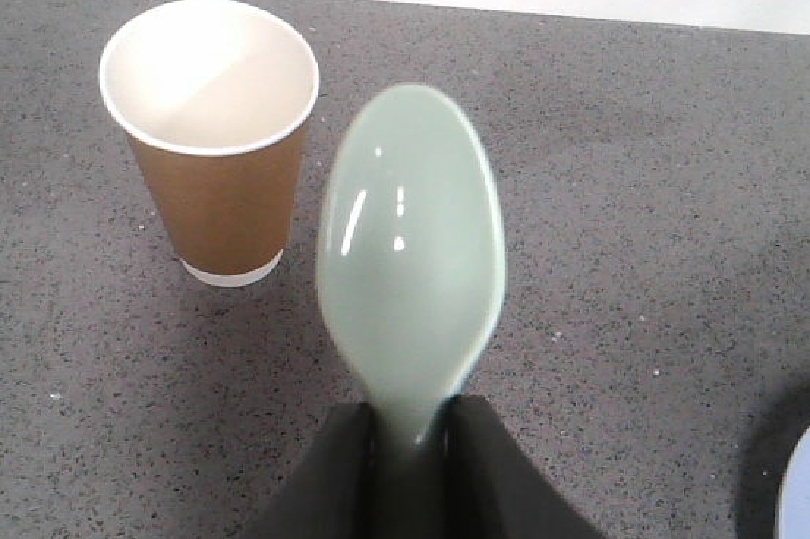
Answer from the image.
Moving the cup the least distance sideways to touch a side border, which border, left or right, would it touch?
Left
If this photo were flipped left-to-right, on which side would the cup appear, left or right?
Right
